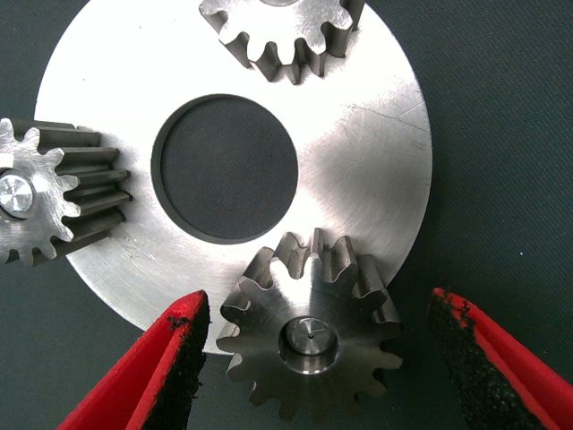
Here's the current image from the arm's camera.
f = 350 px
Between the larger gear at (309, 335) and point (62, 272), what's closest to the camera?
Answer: the larger gear at (309, 335)
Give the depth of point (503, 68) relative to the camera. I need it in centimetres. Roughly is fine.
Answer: approx. 11 centimetres
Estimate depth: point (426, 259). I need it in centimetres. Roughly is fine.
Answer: approx. 12 centimetres
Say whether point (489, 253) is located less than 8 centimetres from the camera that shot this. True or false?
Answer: false
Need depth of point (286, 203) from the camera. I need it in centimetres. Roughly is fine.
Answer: approx. 12 centimetres
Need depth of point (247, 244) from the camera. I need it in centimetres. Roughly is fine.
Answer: approx. 12 centimetres
